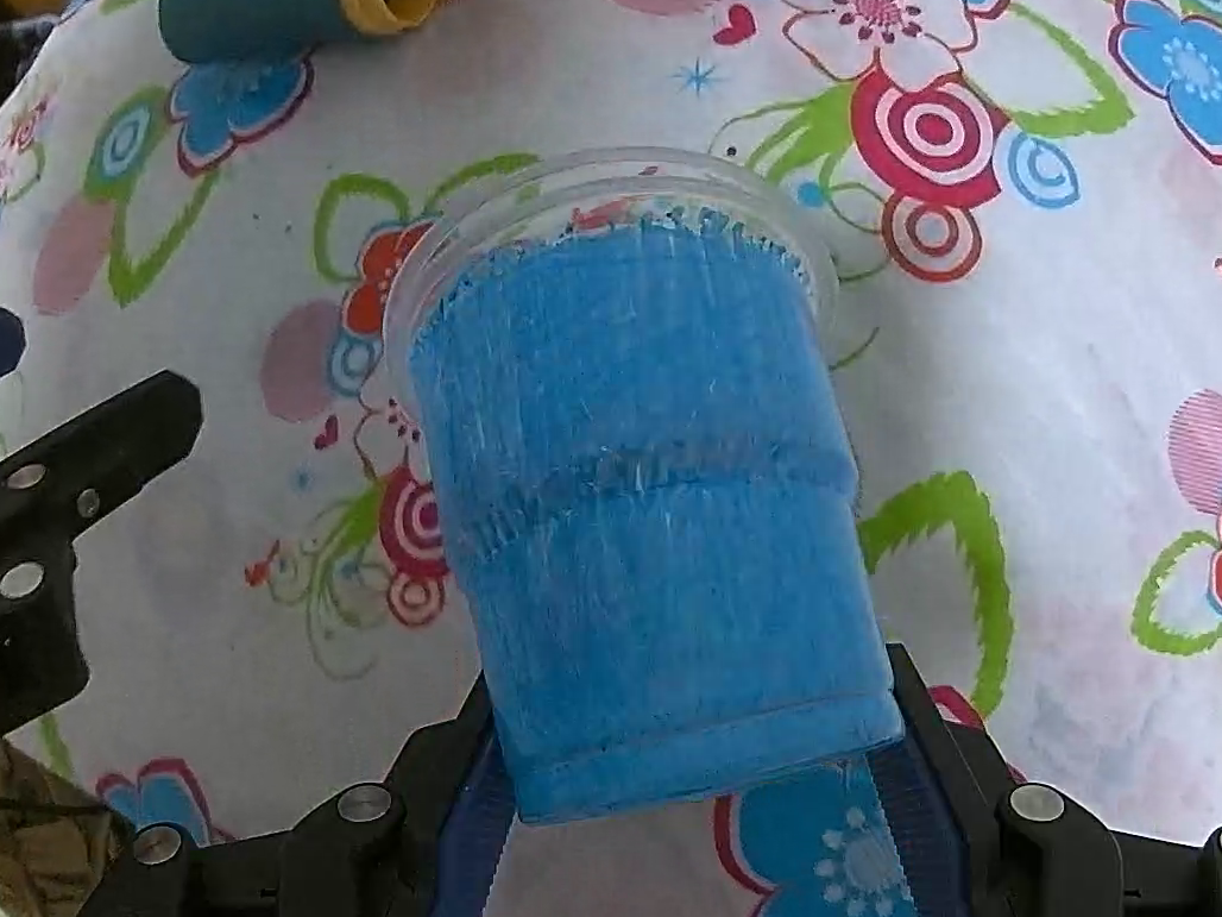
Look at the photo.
Check whether the blue cup near [621, 394] measures more than 12 centimetres from side to side. -> no
Find the distance between the blue cup near [621, 394] and the camera. Tell me briefly. -> Roughly 8.4 centimetres from the viewpoint.
